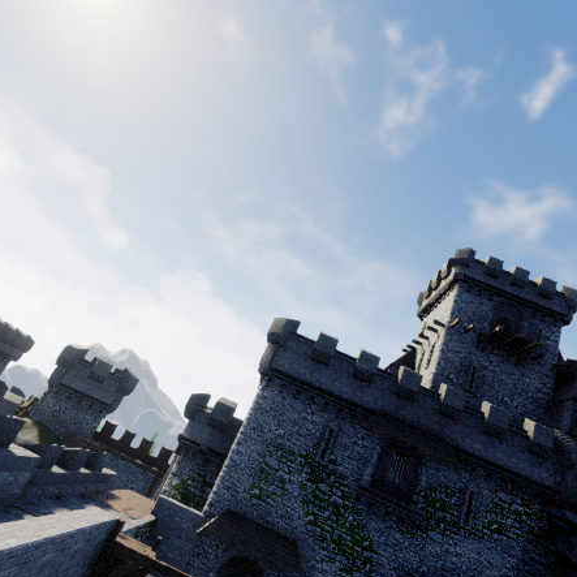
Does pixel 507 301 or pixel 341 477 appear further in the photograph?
pixel 507 301

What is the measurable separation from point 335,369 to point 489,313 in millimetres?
17336

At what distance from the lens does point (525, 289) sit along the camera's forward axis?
37.0m

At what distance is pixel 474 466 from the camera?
2555cm

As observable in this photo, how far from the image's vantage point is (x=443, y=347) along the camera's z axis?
3490cm

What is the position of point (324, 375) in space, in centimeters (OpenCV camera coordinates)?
(248, 583, 2732)

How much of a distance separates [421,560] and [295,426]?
10381mm

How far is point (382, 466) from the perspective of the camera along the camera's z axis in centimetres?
2589

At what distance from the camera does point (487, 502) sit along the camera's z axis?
24963 millimetres

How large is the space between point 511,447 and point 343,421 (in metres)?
10.9

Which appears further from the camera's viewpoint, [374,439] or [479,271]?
[479,271]

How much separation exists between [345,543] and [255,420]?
8719 mm

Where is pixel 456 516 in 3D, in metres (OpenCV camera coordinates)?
(10.19, 13.80, 24.57)

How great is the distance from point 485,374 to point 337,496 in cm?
1719

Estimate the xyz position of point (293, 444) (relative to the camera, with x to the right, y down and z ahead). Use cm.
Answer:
(40, 979, 2584)

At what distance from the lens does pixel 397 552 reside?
2367cm

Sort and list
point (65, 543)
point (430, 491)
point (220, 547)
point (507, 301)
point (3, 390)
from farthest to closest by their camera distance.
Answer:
point (3, 390)
point (507, 301)
point (430, 491)
point (220, 547)
point (65, 543)

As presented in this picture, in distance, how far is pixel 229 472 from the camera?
2505 cm

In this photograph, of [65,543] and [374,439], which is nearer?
[65,543]

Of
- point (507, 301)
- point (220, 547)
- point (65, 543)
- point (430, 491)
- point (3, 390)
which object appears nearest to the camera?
point (65, 543)

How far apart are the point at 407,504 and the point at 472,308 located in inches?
748

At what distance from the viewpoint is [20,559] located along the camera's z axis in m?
9.19

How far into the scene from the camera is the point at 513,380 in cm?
3390
